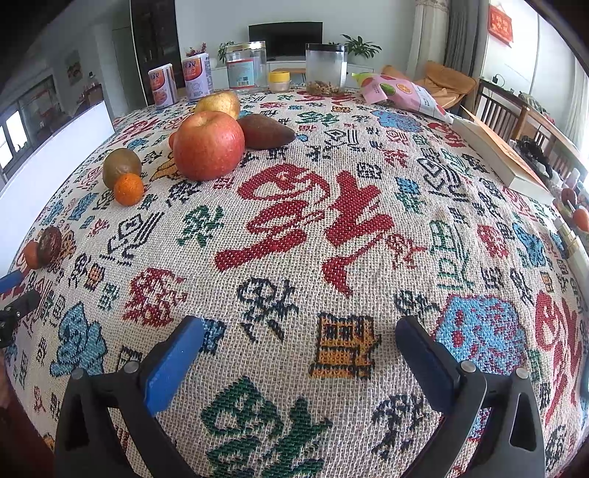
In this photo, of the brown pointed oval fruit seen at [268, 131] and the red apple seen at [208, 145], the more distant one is the brown pointed oval fruit.
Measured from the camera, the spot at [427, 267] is 13 cm away.
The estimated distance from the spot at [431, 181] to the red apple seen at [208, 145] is 21 cm.
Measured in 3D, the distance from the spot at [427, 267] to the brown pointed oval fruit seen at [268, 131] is 18 cm.
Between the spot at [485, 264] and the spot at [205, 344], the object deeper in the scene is the spot at [485, 264].
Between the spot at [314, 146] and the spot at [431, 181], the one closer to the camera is the spot at [431, 181].
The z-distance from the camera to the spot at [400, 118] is 31 cm.
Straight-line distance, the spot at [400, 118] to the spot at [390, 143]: 13 cm.
